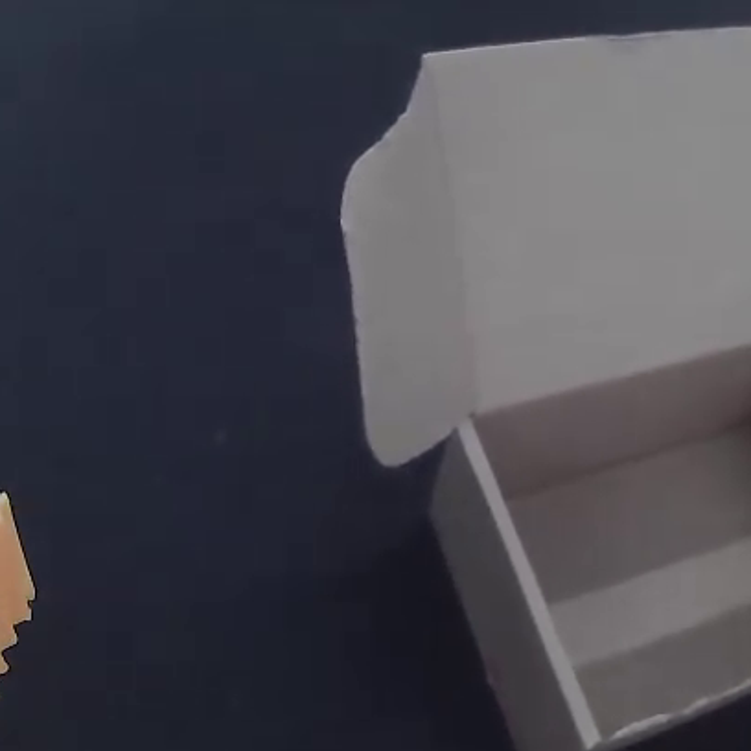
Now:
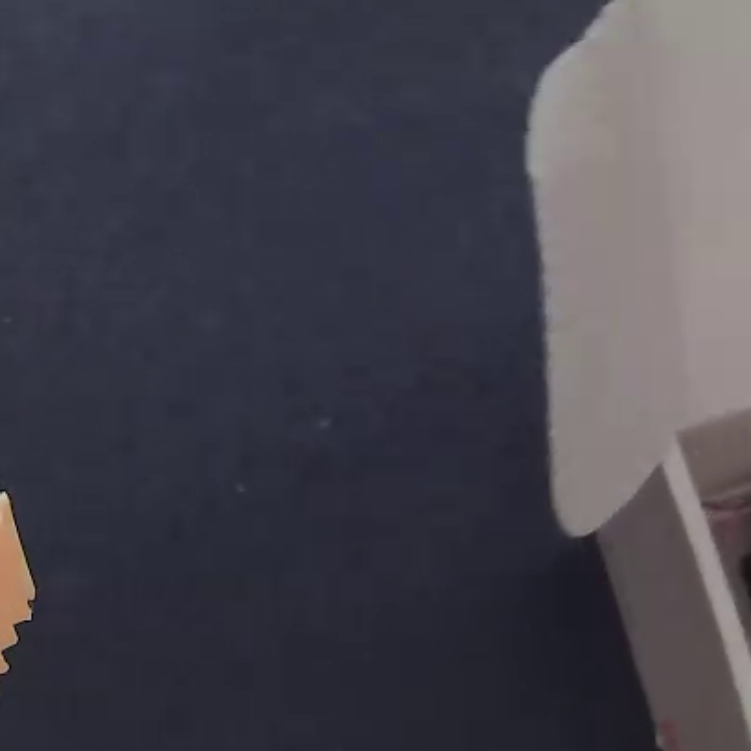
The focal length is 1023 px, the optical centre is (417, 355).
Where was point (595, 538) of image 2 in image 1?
[428, 515]
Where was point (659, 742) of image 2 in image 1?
[490, 681]
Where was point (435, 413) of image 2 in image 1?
[304, 428]
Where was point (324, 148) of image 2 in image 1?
[218, 225]
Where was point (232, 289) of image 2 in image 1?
[146, 335]
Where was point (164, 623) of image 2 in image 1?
[96, 589]
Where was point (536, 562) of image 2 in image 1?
[384, 540]
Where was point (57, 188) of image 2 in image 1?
[6, 255]
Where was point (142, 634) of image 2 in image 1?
[79, 598]
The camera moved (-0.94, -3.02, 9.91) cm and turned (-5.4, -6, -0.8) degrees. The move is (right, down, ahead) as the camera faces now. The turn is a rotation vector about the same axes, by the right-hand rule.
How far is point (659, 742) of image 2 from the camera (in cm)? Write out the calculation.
In image 1: (490, 681)
Lens distortion: too large to triangulate
Depth by eye ≈ 30.1 cm
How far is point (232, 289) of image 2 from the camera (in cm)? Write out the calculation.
In image 1: (146, 335)
Lens distortion: too large to triangulate
Depth by eye ≈ 37.3 cm
